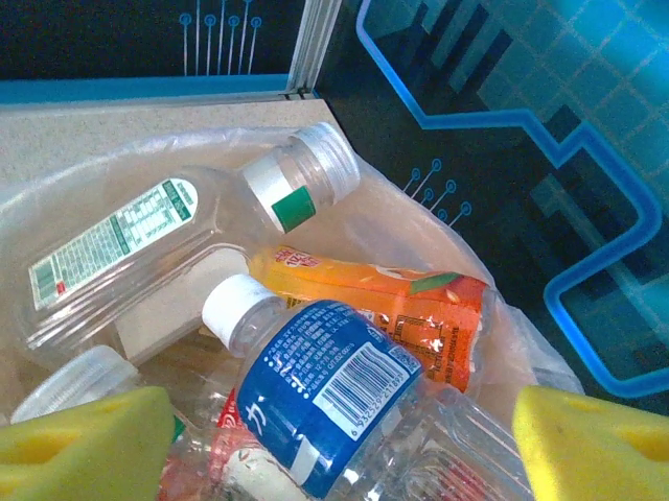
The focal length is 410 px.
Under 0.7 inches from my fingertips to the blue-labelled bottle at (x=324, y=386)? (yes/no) no
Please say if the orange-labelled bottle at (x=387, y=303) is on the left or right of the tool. right
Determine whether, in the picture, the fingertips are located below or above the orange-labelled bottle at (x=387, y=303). below
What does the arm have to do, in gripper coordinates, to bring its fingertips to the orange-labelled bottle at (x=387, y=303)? right 0.9 inches; down 1.3 inches; forward 3.6 inches
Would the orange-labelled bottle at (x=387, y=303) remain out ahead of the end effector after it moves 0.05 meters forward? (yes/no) yes
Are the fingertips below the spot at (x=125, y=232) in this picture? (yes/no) yes
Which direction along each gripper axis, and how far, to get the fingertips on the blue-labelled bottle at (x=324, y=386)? left 0.2 inches; down 1.0 inches; forward 1.3 inches
